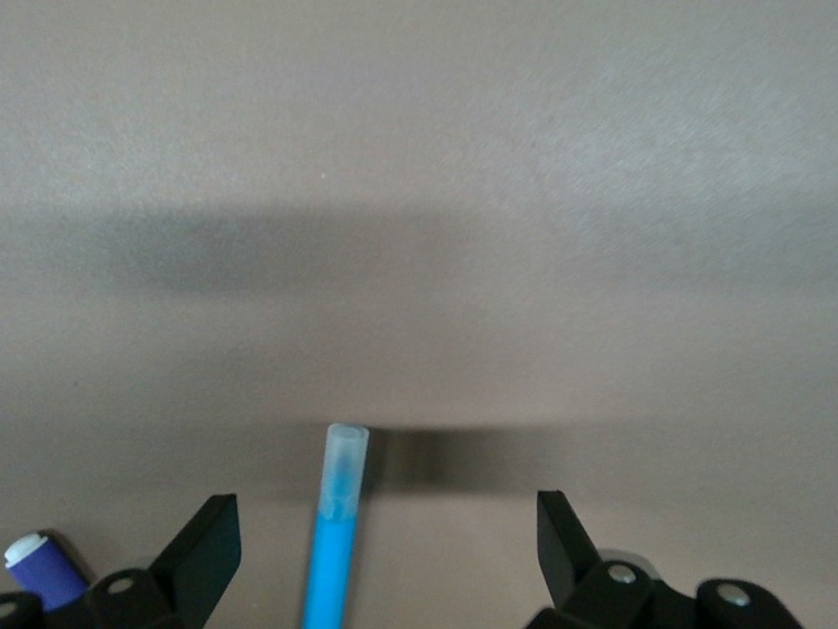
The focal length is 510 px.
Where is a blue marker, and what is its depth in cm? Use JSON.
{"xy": [347, 439], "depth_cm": 18.8}
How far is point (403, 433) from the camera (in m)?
0.19
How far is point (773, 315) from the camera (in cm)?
17.8
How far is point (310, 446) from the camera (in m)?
0.20
